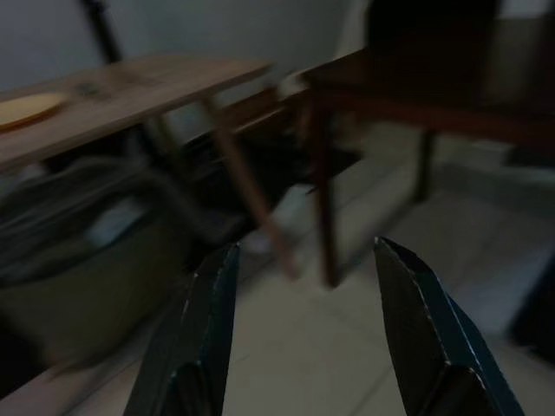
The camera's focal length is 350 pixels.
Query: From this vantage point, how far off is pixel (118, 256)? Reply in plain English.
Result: Close to 32.9 inches.
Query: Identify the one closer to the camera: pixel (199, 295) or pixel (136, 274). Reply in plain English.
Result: That would be pixel (199, 295).
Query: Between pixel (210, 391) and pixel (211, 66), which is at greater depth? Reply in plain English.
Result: Pixel (211, 66), I'd say.
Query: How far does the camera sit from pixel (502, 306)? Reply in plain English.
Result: Estimated at 35.6 inches.
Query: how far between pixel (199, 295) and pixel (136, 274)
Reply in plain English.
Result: Just about 34.7 inches.
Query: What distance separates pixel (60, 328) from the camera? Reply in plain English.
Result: Approximately 33.1 inches.
